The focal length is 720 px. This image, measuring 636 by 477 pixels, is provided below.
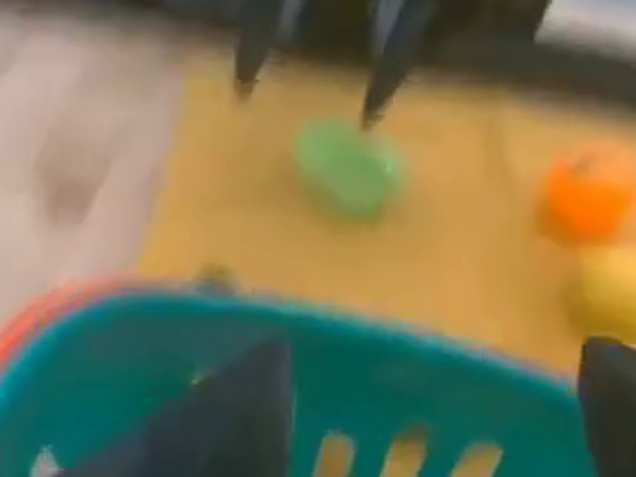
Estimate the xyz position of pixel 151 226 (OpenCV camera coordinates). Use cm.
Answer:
(-8.9, -0.6, 39.5)

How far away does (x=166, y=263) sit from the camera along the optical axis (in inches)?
14.88

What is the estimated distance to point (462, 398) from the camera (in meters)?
0.249

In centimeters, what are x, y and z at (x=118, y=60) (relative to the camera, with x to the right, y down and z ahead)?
(-13.3, -11.9, 49.7)

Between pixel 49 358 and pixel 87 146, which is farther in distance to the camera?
pixel 87 146

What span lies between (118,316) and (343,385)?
0.268 ft

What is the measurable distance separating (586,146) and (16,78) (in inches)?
14.99

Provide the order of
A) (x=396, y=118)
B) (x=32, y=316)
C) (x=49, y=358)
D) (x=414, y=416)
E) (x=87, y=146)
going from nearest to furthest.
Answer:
(x=49, y=358) < (x=414, y=416) < (x=32, y=316) < (x=87, y=146) < (x=396, y=118)

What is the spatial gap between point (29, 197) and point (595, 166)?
1.053 feet

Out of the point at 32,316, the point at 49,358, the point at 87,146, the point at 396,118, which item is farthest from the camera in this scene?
the point at 396,118

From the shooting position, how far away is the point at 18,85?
466mm

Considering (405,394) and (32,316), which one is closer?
(405,394)

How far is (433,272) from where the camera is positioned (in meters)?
0.395

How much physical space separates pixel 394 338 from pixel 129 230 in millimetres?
202

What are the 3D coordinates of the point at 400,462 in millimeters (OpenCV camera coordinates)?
(33, 90, 285)

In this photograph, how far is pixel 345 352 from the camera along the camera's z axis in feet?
0.815

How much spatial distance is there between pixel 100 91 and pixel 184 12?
0.106 m

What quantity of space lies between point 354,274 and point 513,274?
0.093m

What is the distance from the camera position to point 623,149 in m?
0.506

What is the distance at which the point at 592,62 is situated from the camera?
21.68 inches

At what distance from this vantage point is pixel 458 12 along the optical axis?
1.087ft

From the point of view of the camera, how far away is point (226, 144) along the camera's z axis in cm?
45.1

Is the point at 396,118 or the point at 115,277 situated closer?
the point at 115,277
